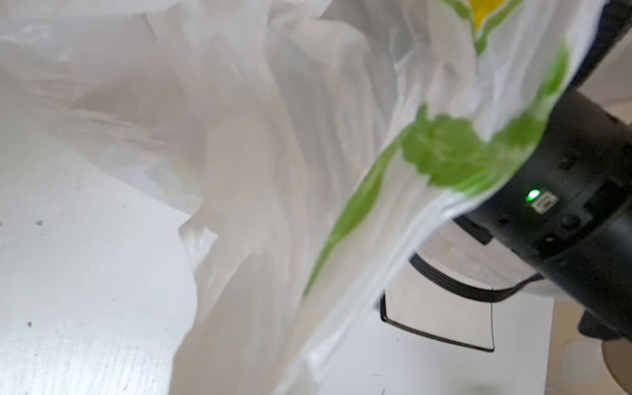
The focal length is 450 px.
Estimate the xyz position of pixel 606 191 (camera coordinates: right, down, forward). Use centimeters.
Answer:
(10.1, -0.2, 19.2)

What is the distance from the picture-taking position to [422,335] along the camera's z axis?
45.7 cm

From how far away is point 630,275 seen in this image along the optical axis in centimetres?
19.5

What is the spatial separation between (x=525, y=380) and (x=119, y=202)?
0.639 metres

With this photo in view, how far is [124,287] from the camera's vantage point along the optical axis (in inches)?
8.57

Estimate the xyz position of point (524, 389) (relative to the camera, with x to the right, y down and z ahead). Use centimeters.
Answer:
(26.4, 24.0, 68.0)

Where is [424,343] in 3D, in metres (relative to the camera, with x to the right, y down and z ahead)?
(0.097, 0.131, 0.466)

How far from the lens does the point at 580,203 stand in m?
0.193

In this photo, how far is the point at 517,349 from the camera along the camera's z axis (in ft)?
2.142

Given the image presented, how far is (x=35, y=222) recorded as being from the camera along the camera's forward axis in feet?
0.594

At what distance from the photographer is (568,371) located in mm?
781

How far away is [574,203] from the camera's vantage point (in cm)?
19.3

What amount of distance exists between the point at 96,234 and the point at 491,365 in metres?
0.521

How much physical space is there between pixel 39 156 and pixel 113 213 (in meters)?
0.045

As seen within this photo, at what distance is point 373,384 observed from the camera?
0.399 meters

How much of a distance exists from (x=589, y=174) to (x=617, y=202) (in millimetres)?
13
